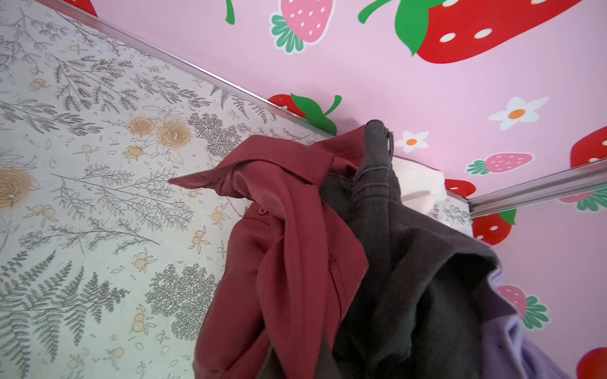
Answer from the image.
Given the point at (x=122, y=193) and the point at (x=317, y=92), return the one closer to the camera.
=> point at (x=122, y=193)
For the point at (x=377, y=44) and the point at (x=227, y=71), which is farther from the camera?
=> point at (x=227, y=71)
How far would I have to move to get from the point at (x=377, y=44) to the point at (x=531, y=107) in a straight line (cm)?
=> 25.3
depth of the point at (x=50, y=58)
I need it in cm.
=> 28.2
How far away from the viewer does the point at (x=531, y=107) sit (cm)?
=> 31.6
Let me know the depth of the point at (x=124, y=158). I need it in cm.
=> 27.5
